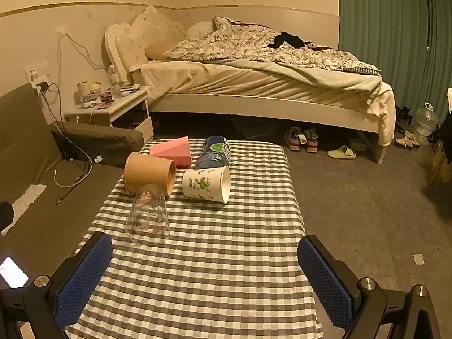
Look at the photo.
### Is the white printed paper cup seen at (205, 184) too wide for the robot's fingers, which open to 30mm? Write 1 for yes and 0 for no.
1

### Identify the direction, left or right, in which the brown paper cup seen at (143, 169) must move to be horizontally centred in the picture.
Right

